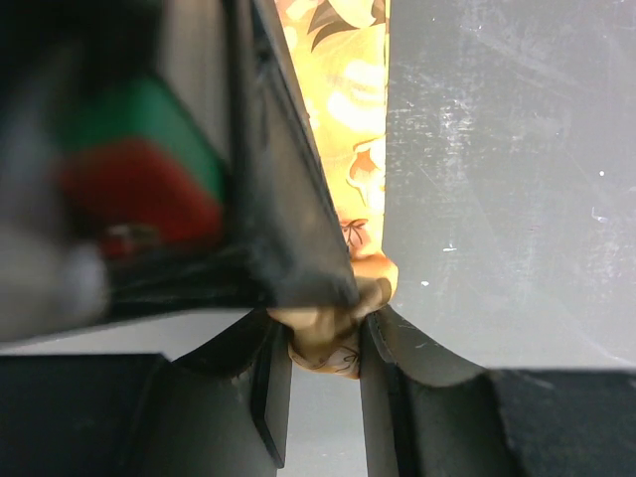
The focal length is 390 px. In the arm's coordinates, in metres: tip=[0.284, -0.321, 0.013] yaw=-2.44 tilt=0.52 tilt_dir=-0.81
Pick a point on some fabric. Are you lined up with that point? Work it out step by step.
Fabric: pixel (336, 37)
Going straight down, the gripper lands at: (325, 289)
Error right in the picture: about 0.005 m
Error up in the picture: about 0.086 m
Picture right, in the arm's axes = (cos(yaw), sin(yaw)) = (cos(-2.44), sin(-2.44)) = (-0.764, -0.645)
Picture up, in the arm's axes = (-sin(yaw), cos(yaw)) = (0.645, -0.764)
Move = error right * picture right + error up * picture up = 0.005 * (-0.764, -0.645) + 0.086 * (0.645, -0.764) = (0.052, -0.069) m
Goal = tip + move = (0.284, -0.321) + (0.052, -0.069) = (0.336, -0.390) m
Distance to move = sqrt(0.052^2 + (-0.069)^2) = 0.086 m
Lined up (within 0.02 m)? 0.086 >= 0.02, so no
